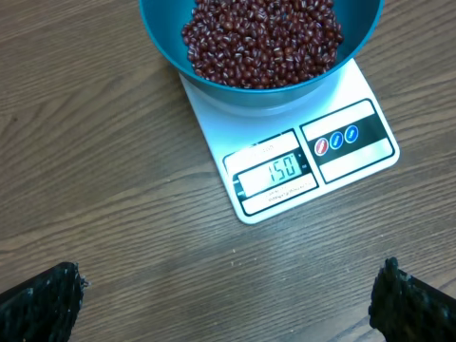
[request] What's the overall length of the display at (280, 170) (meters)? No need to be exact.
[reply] 0.05m
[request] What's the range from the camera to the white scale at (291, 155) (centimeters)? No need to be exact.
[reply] 27cm
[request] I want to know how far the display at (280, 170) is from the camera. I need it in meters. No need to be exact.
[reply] 0.27m
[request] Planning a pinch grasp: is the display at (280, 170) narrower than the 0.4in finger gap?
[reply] nope
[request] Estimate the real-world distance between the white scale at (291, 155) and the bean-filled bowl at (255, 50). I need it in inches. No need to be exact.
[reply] 4in
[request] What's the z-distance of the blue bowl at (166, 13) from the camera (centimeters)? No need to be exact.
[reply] 24cm
